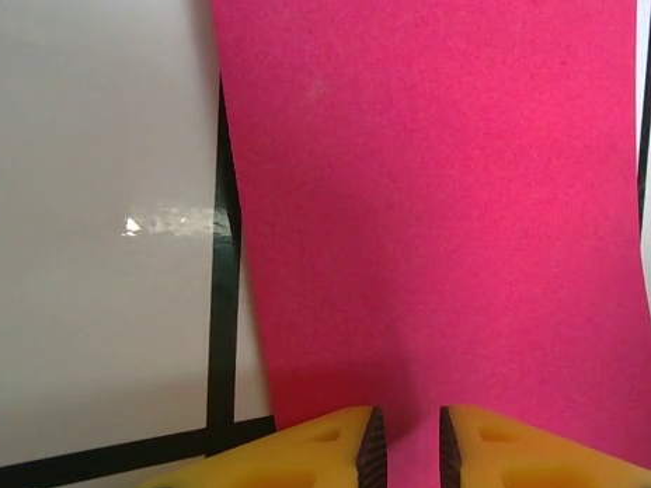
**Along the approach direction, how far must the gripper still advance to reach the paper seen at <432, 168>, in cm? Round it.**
Estimated 2 centimeters.

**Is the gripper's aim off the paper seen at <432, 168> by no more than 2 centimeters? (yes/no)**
No.

